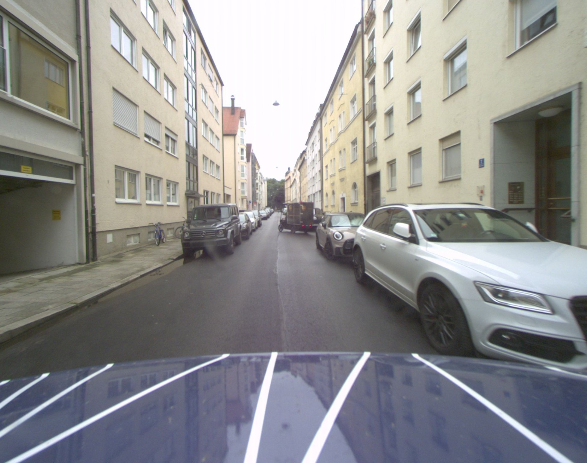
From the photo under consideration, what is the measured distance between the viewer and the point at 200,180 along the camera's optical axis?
767 inches

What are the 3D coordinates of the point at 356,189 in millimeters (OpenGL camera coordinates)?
(4894, 3375, -21838)

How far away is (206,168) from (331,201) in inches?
572

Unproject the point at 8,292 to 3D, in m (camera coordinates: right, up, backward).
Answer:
(-6.01, -1.29, -5.44)

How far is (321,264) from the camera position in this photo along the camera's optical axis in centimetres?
829

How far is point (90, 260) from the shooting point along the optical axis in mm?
7958

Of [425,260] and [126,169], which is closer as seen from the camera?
[425,260]

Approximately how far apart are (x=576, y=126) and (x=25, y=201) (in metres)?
13.3

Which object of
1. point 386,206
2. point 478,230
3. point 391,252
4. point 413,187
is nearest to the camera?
point 391,252

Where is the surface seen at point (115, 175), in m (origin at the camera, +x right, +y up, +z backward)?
(-6.36, 1.99, -9.20)

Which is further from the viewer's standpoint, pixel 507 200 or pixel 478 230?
pixel 507 200

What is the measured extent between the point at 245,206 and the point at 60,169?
134 feet

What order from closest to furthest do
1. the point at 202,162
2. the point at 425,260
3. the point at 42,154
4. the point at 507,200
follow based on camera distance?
1. the point at 425,260
2. the point at 42,154
3. the point at 507,200
4. the point at 202,162

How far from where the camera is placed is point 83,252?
24.6 feet

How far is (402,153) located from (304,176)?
49.7 metres

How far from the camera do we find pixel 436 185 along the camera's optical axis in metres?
10.4

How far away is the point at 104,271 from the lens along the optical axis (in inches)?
301

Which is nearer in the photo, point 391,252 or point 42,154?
point 391,252

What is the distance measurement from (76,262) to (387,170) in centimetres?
1403

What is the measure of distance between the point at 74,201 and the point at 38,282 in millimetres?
2297

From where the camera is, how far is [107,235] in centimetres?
883

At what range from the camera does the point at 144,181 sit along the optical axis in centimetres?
1122

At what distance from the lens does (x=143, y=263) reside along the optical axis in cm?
896
